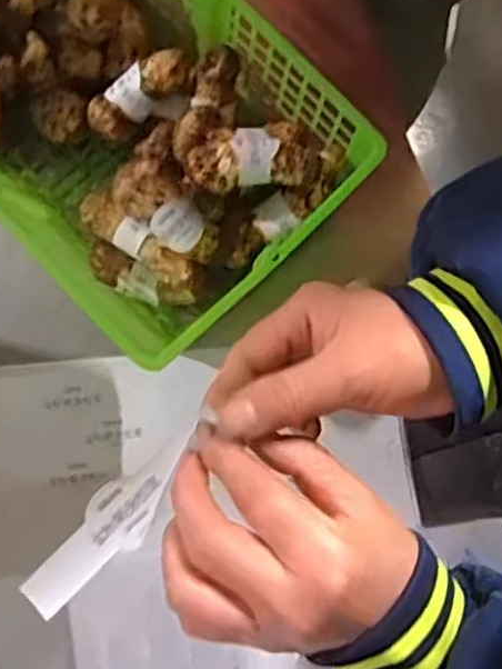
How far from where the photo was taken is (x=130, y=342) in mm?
432

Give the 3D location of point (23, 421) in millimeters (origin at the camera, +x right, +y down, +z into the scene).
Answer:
(-168, 63, 530)

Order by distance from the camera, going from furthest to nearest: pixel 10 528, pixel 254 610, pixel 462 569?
pixel 10 528
pixel 462 569
pixel 254 610

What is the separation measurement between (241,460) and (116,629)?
27.2 cm

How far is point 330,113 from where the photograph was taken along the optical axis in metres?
0.469

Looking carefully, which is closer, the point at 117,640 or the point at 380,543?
the point at 380,543

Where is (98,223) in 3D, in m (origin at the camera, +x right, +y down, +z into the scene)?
(-0.105, -0.077, 0.482)

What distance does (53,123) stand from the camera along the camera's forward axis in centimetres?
51.0

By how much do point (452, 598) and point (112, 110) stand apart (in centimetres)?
38.5

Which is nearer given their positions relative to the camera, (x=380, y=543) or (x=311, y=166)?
(x=380, y=543)

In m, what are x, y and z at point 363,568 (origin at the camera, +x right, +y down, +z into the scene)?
(0.043, 0.088, 0.271)

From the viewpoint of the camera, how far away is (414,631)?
11.48 inches

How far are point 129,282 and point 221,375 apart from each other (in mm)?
210

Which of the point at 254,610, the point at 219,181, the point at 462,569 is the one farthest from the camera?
the point at 219,181

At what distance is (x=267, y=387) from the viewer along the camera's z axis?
0.295 meters

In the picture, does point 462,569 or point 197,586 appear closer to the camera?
point 197,586

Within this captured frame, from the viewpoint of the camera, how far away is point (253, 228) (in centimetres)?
49.5

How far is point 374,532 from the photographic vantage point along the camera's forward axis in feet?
0.971

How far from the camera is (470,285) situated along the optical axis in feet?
0.961

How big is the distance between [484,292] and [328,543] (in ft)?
0.389

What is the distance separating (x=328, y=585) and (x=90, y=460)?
0.301 metres

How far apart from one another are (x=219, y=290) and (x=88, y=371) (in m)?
0.115

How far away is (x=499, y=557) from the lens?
1.571 feet
